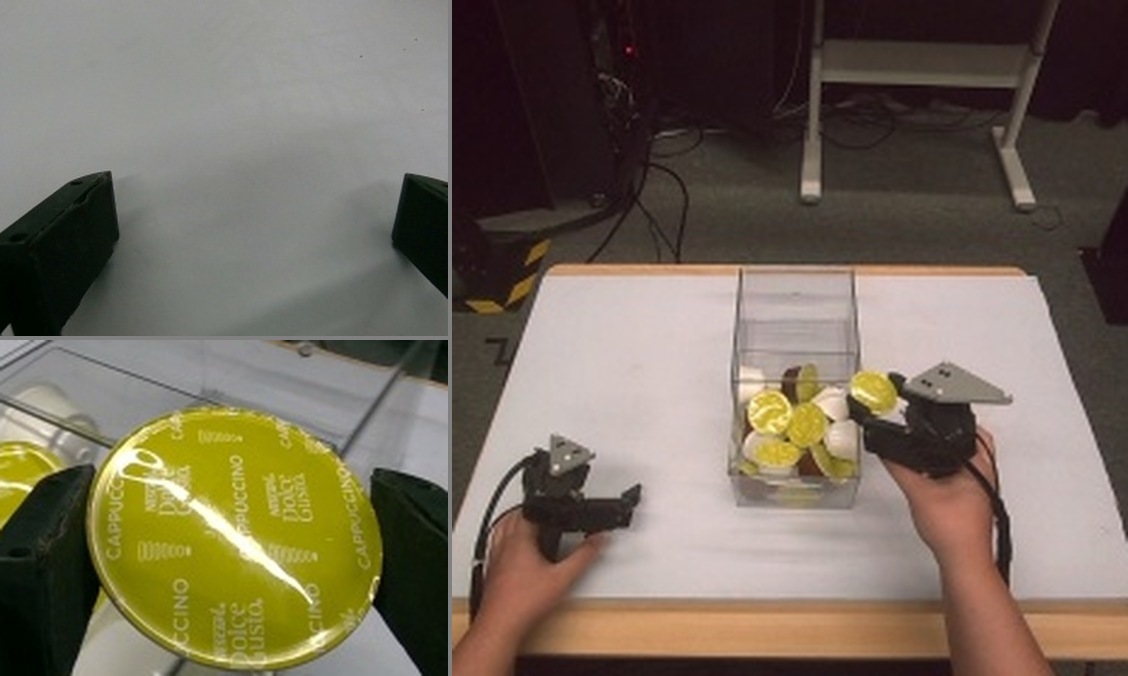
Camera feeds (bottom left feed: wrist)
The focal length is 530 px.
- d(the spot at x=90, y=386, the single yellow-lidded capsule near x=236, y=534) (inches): 6.6
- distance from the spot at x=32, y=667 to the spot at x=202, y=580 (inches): 1.1
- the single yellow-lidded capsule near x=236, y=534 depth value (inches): 3.5
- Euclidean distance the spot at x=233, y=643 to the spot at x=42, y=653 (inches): 1.1
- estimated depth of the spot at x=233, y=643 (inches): 3.2
